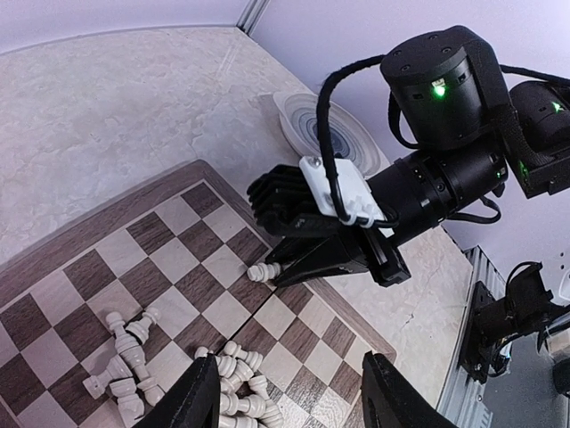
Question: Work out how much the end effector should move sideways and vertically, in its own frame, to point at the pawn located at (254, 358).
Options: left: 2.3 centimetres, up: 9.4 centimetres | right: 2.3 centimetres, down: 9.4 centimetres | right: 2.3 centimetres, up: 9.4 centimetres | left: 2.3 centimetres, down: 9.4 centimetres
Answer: left: 2.3 centimetres, down: 9.4 centimetres

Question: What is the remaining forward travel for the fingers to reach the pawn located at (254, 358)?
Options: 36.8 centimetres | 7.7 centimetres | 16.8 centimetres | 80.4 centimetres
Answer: 7.7 centimetres

